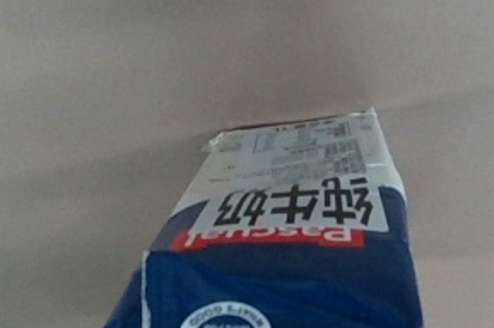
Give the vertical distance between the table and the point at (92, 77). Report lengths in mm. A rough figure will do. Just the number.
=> 0
